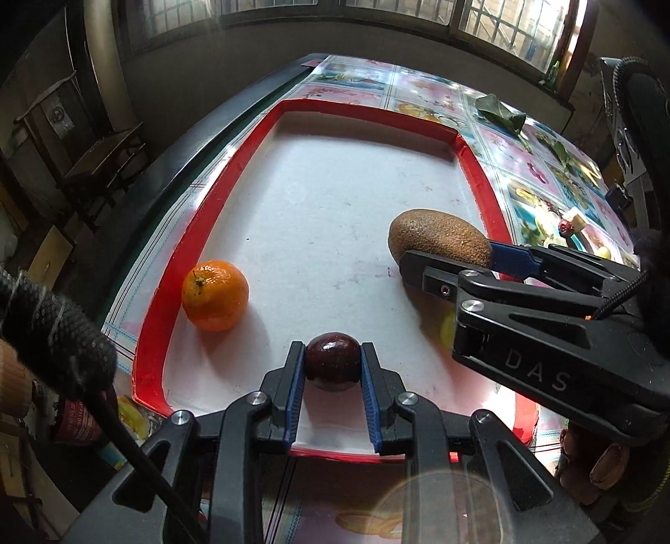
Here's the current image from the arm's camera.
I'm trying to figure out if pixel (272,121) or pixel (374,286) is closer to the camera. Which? pixel (374,286)
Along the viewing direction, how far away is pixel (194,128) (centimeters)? about 24.1cm
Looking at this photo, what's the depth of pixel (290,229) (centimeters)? about 17.0cm
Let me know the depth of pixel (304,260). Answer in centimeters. about 15.8cm
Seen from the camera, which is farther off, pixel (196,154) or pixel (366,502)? pixel (196,154)
